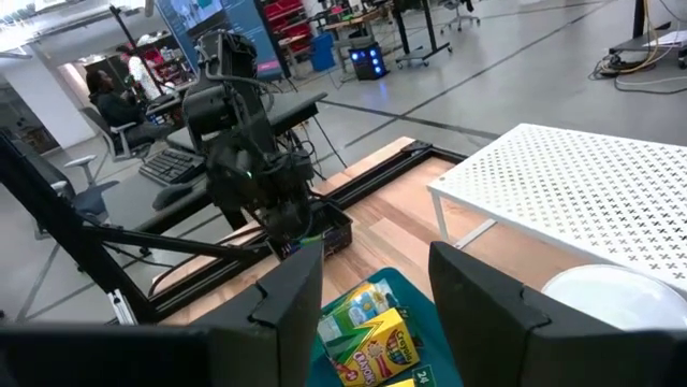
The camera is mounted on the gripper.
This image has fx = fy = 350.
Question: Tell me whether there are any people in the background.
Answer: Yes, there are.

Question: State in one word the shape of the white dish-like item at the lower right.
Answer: Round

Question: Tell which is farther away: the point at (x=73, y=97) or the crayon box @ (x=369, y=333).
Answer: point at (x=73, y=97)

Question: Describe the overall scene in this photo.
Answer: A dark gripper reaches over a wooden work surface, where colourful boxes sit in a teal container. A white perforated platform and a white round item are on the right, and another robot arm stands on the left. Behind them is a workshop or office with desks, chairs, equipment and people.

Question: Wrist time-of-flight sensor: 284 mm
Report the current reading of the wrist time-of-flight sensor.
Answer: The wrist time-of-flight sensor reads 284 mm.

